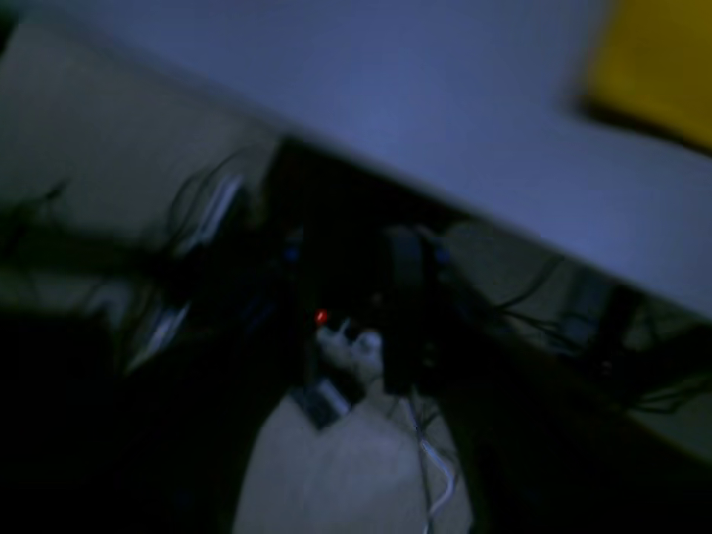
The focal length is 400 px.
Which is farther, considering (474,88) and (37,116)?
(37,116)

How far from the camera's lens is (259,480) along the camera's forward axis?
39.21 inches

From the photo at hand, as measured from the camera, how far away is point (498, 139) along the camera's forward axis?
20.0 cm

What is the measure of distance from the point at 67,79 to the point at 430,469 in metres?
1.259

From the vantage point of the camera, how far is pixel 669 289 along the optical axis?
0.638 feet

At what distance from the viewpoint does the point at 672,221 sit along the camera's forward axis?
196 mm

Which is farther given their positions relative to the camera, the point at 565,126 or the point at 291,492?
the point at 291,492

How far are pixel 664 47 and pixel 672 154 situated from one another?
0.176ft

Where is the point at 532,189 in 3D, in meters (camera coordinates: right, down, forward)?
(0.087, -0.038, 0.198)

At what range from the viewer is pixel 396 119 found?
0.665ft

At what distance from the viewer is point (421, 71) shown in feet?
0.670

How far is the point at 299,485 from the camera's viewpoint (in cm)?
99.3

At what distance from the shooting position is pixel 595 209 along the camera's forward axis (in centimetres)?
19.7

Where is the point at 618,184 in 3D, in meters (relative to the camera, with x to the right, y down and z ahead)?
(0.130, -0.041, 0.197)

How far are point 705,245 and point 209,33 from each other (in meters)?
0.271

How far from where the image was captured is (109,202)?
0.914 m

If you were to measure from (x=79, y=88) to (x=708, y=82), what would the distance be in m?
1.137

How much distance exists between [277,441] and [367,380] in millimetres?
273

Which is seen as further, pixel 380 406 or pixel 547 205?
pixel 380 406

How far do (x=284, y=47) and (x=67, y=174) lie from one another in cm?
95.4

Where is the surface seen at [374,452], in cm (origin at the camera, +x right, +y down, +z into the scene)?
(4.5, 45.7, 98.3)
